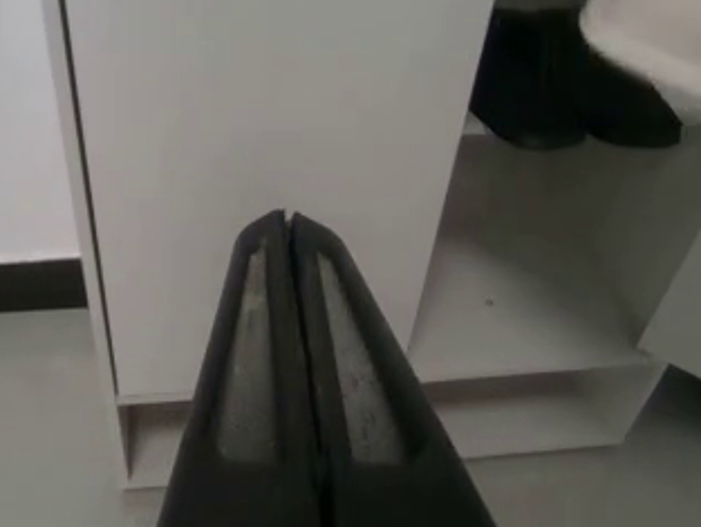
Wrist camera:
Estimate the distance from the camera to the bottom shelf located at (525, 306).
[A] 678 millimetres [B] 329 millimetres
[A] 678 millimetres
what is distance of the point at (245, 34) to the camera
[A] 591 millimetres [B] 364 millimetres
[B] 364 millimetres
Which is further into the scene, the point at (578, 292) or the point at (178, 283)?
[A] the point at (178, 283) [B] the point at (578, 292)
[B] the point at (578, 292)
